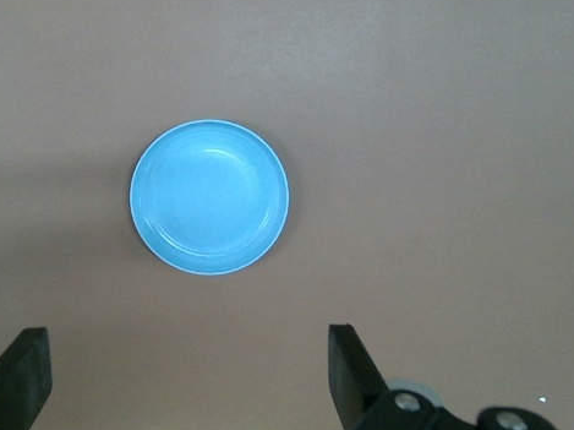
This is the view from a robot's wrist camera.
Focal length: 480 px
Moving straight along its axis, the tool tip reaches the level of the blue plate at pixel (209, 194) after 0.442 m.
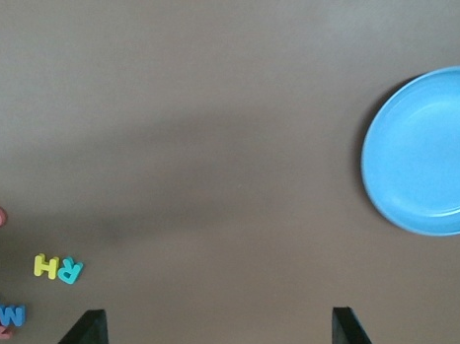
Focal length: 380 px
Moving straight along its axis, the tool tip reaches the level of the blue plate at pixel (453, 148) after 0.290 m.
